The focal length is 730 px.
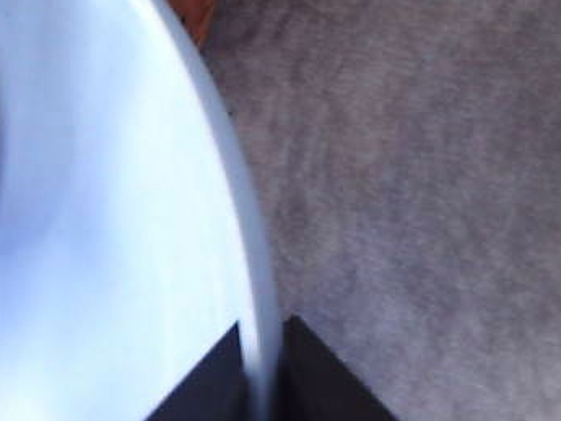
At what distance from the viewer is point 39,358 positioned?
179 millimetres

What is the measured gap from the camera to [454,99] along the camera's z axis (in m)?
0.216

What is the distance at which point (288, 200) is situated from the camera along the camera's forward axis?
10.15 inches

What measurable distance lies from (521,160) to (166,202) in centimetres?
10.8

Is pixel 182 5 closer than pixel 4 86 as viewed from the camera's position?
No

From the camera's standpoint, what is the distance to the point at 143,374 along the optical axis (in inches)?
6.01

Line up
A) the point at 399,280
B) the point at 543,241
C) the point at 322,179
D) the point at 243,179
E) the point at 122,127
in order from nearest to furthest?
1. the point at 243,179
2. the point at 122,127
3. the point at 543,241
4. the point at 399,280
5. the point at 322,179

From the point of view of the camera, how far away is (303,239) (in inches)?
9.93

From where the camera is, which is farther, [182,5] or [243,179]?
[182,5]

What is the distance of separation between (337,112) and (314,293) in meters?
0.061

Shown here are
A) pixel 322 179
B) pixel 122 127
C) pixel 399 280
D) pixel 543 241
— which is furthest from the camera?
pixel 322 179

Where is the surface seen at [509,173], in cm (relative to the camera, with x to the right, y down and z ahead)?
(6.3, -1.0, 20.5)

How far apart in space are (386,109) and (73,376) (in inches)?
4.86

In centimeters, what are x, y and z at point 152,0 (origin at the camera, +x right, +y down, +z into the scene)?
(-1.8, -3.0, 10.3)

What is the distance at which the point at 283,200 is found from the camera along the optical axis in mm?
259

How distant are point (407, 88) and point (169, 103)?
0.111m

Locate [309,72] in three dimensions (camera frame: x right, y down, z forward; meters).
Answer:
(0.010, -0.048, 0.253)

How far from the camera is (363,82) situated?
23.8 centimetres

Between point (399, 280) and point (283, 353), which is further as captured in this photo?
point (399, 280)

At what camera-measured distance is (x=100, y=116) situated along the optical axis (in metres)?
0.153

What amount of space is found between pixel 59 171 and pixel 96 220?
0.017 meters

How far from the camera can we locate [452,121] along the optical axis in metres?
0.217
